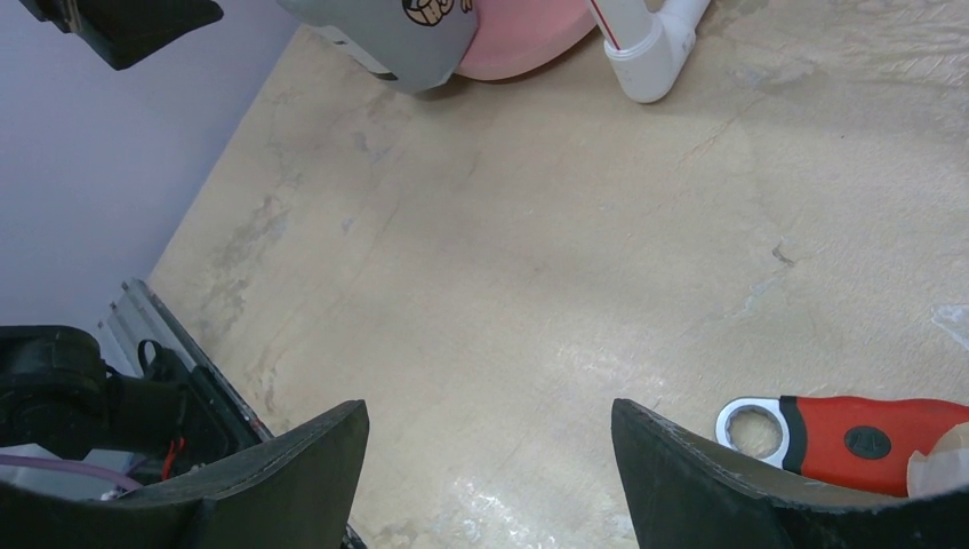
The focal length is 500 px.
- How close are the fingertips to the red-handled wrench, distance-wise? Answer in centimetres.
= 15.1
